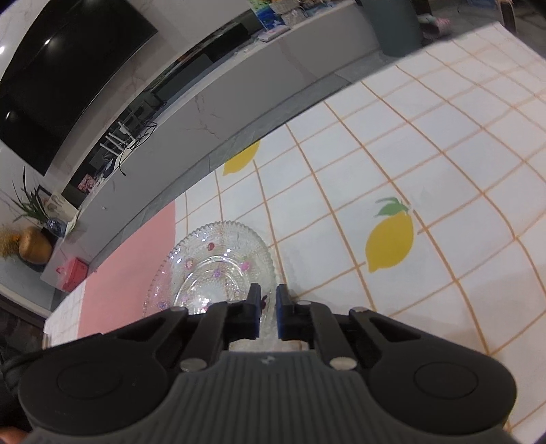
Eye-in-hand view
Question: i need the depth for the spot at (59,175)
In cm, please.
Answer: Approx. 133.6 cm.

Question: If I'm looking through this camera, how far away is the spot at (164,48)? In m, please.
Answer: Approx. 1.024 m.

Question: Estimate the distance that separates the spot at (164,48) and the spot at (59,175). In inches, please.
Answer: Approx. 45.1 in.

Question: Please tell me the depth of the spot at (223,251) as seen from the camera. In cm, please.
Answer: Approx. 19.4 cm.

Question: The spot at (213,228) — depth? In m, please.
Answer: Approx. 0.205 m.

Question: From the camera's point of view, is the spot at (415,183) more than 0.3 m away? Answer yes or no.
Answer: No.

